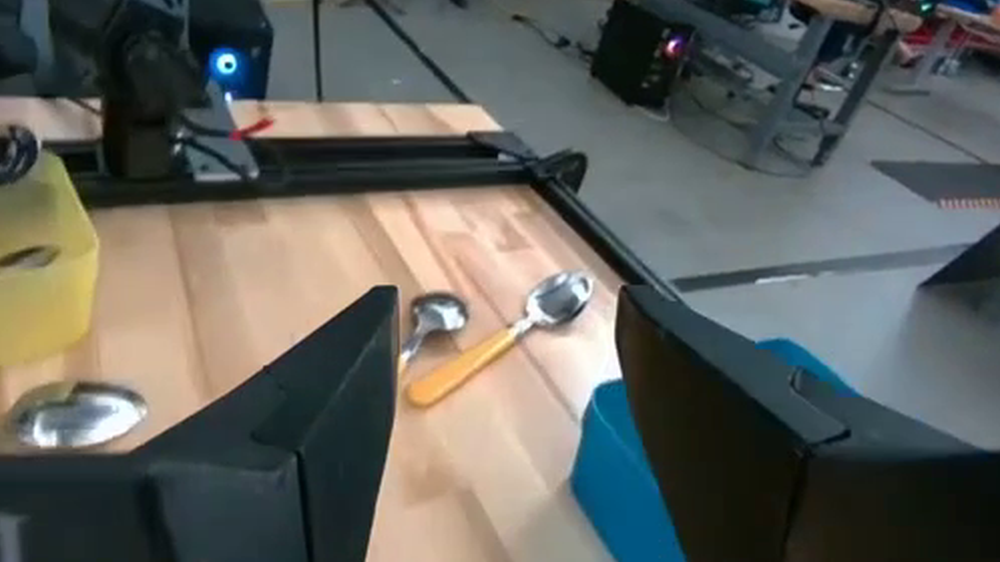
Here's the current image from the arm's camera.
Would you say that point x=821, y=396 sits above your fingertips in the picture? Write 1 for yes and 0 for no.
0
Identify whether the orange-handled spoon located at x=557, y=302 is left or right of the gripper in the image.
Right
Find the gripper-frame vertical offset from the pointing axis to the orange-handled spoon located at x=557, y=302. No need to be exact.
Down: 19cm
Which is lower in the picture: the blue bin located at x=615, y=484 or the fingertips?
The blue bin located at x=615, y=484
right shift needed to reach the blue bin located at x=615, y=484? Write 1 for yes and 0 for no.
1
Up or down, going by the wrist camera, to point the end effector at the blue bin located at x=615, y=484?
Down
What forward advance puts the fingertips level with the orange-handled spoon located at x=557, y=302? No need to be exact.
Around 34cm
